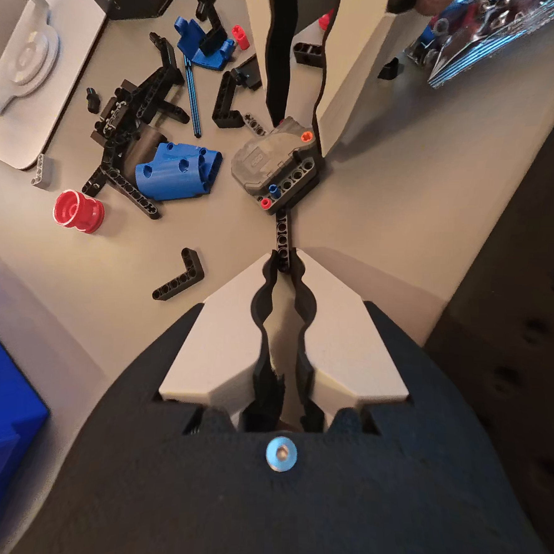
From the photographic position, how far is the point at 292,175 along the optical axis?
0.146 metres

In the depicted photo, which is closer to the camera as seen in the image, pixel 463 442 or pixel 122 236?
pixel 463 442

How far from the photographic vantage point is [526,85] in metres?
0.125

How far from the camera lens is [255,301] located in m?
0.095

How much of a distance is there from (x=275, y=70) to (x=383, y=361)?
14.5 cm

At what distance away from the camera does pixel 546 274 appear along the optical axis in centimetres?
9.6

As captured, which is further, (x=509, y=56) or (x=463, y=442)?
(x=509, y=56)

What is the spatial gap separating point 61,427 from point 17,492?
0.217ft

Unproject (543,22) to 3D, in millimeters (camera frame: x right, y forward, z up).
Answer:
(135, 124, 128)

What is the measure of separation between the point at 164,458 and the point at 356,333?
5.9 cm

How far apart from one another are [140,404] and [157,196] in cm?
17.0

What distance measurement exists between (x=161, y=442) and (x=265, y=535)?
0.028m

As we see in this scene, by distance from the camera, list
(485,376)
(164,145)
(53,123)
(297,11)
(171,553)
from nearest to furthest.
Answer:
1. (171,553)
2. (485,376)
3. (297,11)
4. (164,145)
5. (53,123)

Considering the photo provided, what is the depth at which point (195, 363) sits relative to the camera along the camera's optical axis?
7.2 centimetres

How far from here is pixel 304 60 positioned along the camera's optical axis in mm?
171

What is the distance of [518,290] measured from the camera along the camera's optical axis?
0.325 ft

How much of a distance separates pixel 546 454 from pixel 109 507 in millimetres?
134

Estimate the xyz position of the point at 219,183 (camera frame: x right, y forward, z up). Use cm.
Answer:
(-4.1, 18.4, 6.8)

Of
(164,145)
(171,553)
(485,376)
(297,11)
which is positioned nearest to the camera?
(171,553)

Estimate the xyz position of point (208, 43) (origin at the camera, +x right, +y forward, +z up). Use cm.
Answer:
(-5.2, 19.7, 17.9)

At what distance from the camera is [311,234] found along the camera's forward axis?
154mm

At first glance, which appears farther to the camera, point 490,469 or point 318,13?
point 318,13

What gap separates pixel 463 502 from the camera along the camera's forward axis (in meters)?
0.042
